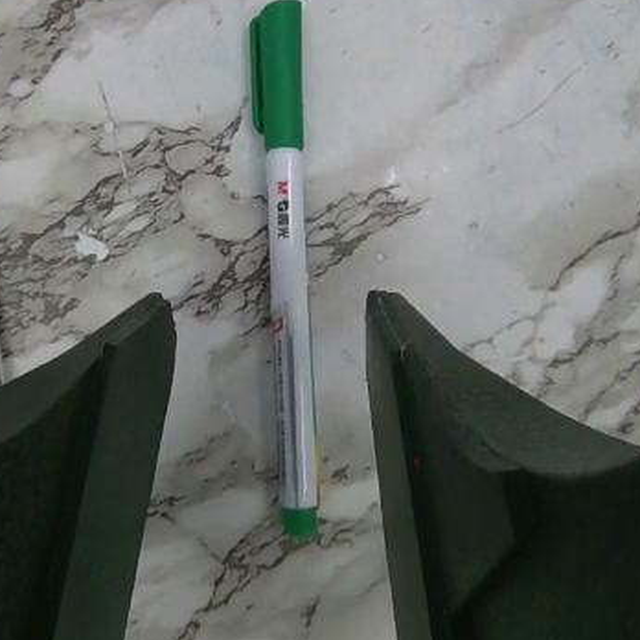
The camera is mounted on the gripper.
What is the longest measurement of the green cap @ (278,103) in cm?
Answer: 4.0 cm
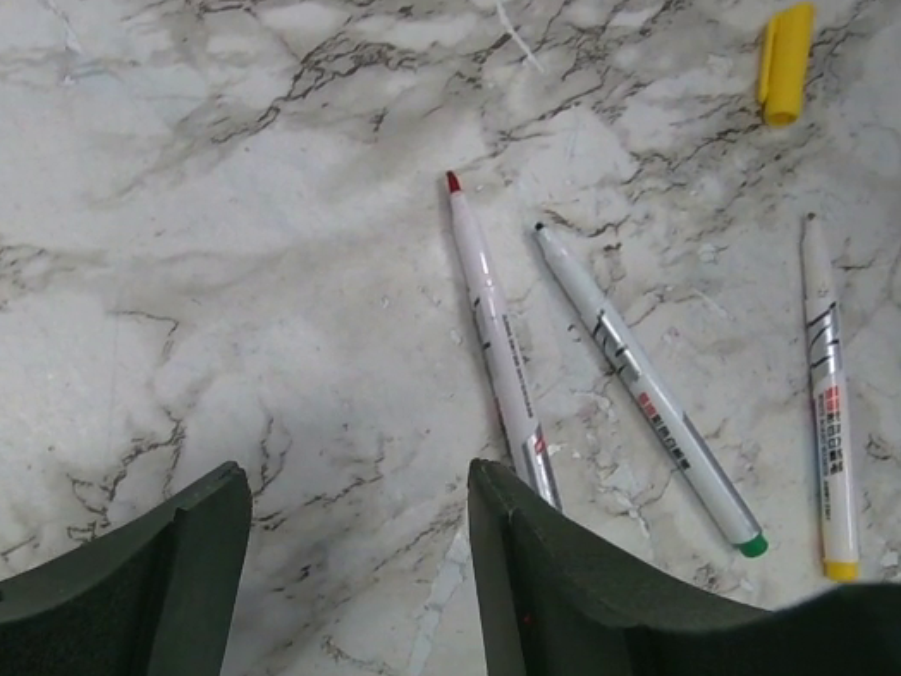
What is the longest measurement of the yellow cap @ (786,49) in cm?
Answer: 4.2 cm
